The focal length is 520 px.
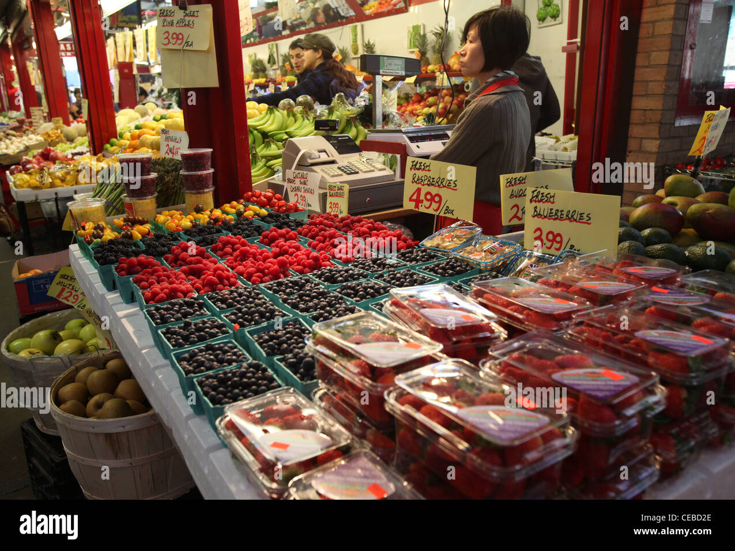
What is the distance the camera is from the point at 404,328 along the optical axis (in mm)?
1270

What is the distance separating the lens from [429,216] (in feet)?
13.4

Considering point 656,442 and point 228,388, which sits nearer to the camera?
point 656,442

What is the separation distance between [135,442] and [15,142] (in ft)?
30.5

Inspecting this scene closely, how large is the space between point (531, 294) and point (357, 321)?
484 millimetres

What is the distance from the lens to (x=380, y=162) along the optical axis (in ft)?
12.0

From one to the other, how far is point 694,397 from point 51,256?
4.12 meters

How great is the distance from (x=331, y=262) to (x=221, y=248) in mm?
631

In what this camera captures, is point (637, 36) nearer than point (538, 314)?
No

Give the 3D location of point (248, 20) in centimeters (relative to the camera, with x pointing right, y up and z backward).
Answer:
(-99, 213, -432)

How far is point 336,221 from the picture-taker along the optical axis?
2785mm

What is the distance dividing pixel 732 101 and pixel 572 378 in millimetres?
4164

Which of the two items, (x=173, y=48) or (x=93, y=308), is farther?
(x=173, y=48)

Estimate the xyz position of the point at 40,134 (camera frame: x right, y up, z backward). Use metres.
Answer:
(-5.89, 2.55, -9.30)

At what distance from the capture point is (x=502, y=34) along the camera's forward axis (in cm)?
261

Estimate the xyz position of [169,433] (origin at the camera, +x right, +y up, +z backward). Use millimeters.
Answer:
(-624, -498, -1625)

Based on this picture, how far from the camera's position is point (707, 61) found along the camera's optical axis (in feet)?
12.1

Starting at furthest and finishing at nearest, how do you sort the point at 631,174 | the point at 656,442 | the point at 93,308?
the point at 631,174
the point at 93,308
the point at 656,442

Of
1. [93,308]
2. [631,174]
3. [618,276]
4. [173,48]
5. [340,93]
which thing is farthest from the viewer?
[340,93]

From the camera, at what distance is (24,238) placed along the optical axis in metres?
5.21

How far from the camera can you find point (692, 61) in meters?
3.51

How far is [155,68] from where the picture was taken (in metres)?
11.2

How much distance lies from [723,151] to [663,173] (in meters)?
0.99
